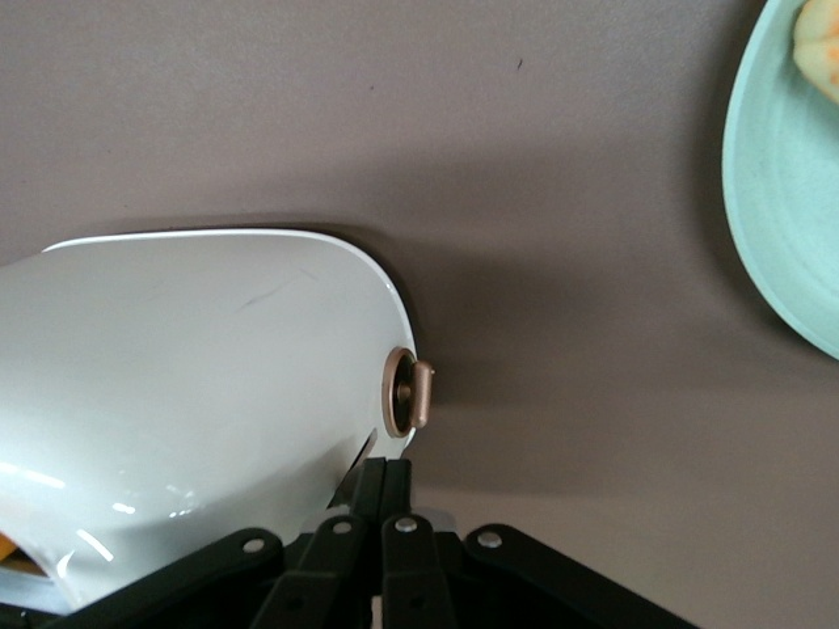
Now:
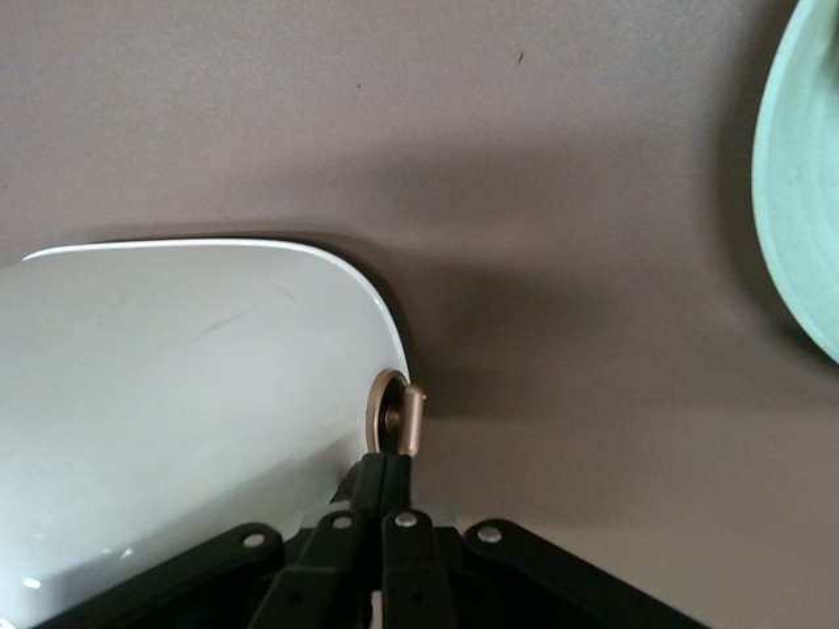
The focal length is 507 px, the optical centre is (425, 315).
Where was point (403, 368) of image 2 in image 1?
[411, 347]
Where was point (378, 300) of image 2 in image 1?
[389, 285]
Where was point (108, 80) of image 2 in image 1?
[132, 81]
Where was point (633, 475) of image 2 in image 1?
[621, 443]
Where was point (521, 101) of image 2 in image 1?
[520, 103]
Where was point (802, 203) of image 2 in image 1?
[766, 193]
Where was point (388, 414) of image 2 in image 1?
[400, 388]
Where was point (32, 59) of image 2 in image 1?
[58, 61]
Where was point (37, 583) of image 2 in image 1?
[127, 508]
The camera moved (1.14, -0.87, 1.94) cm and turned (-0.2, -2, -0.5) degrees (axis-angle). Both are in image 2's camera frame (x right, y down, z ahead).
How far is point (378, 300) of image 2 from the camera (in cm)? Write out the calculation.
Same point in image 1: (389, 285)
Lens distortion: small
Without the rotation = (389, 285) rotated by (0.2, 2, 0.5) degrees = (407, 283)
Parallax in x = 407 − 378 = 29 px
Pixels from centre = 407 − 425 = -18 px
Depth = (focal length × move right − pixels from centre × move ahead) / parallax = (507 × 1.14 − (-18) × 1.94) / 29 = (577.98 − (-34.92)) / 29 = 612.9 / 29 = 21.1 cm
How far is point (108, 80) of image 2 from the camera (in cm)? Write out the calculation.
Same point in image 1: (132, 81)
Lens distortion: small
Without the rotation = (132, 81) rotated by (0.2, 2, 0.5) degrees = (157, 81)
Parallax in x = 157 − 108 = 49 px
Pixels from centre = 157 − 425 = -268 px
Depth = (focal length × move right − pixels from centre × move ahead) / parallax = (507 × 1.14 − (-268) × 1.94) / 49 = (577.98 − (-519.92)) / 49 = 1097.9 / 49 = 22.4 cm
